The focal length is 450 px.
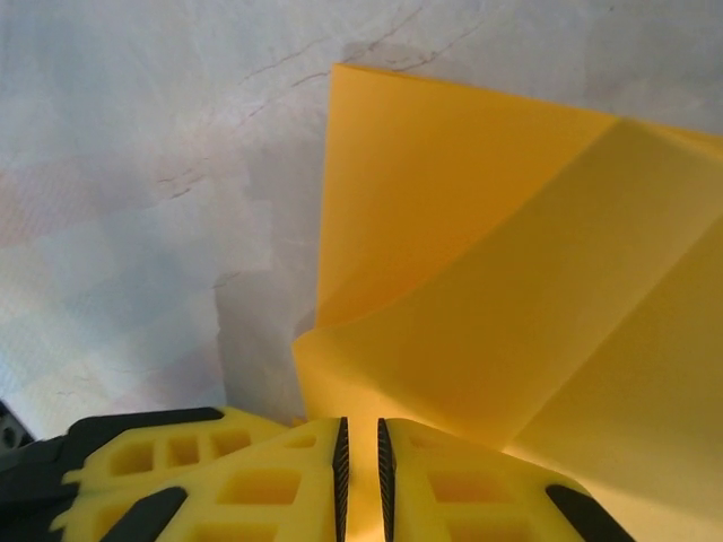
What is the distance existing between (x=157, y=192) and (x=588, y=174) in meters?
0.11

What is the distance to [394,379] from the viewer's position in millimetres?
98

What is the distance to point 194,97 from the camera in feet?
0.33

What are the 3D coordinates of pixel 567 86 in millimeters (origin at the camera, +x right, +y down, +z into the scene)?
(30, -26, 62)

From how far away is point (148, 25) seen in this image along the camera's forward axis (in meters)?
0.10

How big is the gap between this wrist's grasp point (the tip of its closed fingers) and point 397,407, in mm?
12

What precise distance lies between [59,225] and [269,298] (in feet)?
0.34

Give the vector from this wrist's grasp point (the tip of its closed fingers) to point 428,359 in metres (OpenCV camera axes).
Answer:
(0.013, -0.017, -0.002)

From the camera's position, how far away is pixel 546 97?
0.210ft

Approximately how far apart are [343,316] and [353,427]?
0.099 ft

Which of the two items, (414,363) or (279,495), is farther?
(414,363)

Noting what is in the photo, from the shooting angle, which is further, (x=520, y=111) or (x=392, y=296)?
(x=392, y=296)

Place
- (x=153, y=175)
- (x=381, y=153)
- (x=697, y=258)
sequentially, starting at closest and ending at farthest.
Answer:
(x=697, y=258) < (x=381, y=153) < (x=153, y=175)

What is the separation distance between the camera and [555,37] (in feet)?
0.20

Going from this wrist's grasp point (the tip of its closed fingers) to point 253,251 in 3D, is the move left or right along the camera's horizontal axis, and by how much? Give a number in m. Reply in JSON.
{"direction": "left", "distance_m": 0.027}

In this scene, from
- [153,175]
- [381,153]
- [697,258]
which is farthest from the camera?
[153,175]

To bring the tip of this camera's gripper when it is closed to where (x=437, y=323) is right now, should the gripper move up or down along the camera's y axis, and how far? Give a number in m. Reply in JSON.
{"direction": "up", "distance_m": 0.025}

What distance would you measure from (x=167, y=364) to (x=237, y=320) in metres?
0.05

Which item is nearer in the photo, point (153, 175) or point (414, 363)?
point (414, 363)

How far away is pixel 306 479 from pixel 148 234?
98 mm

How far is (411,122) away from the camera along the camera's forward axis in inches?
2.98

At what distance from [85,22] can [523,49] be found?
10.9 cm

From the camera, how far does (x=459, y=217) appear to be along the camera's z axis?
7.8cm

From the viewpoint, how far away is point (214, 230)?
116mm

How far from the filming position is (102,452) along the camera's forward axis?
11.2cm

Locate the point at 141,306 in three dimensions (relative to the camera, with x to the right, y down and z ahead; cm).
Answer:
(-7.5, 1.2, 15.4)

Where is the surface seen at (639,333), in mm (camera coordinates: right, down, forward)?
(44, 10, 69)
